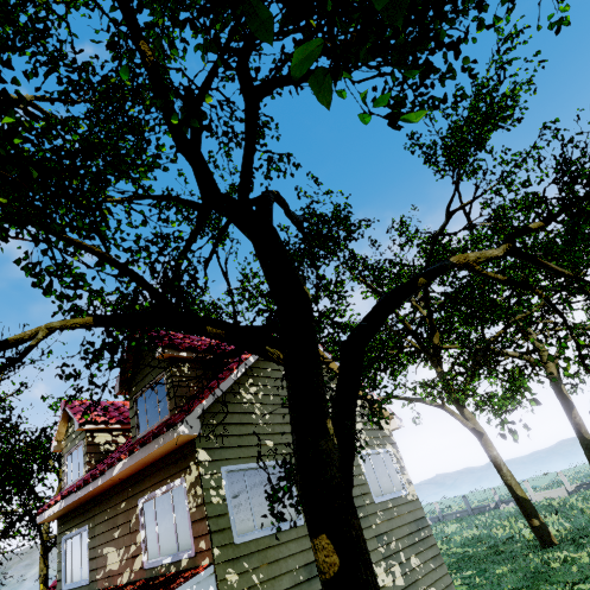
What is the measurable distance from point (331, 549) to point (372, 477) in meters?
9.32

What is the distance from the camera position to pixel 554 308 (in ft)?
17.3

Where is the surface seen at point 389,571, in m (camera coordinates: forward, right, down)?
(9.15, 2.32, 6.90)

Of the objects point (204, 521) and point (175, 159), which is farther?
point (175, 159)

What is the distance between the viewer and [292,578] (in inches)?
278

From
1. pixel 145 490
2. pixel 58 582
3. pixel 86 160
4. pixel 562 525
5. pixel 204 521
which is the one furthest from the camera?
pixel 562 525

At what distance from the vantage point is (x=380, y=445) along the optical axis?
12010mm

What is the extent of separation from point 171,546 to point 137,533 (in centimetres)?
138

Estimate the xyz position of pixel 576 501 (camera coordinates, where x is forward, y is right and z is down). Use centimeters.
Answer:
(2942, 2094, 1567)

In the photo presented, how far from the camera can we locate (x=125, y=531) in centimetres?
819

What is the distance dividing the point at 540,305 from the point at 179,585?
23.8m

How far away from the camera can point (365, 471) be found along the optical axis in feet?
35.0

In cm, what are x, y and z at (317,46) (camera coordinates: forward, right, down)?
(112, 5, -68)

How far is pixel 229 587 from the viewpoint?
609 cm

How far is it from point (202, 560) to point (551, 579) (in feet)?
48.8

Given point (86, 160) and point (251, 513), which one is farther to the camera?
point (251, 513)

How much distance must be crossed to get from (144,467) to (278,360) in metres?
6.64

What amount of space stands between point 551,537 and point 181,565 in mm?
20843

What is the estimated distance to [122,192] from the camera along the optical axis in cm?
1204

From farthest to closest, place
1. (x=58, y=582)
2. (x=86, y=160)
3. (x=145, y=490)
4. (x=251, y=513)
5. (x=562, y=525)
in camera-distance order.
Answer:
(x=562, y=525)
(x=58, y=582)
(x=145, y=490)
(x=251, y=513)
(x=86, y=160)

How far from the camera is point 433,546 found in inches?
436

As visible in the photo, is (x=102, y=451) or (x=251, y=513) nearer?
(x=251, y=513)

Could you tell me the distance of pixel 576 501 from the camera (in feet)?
96.5
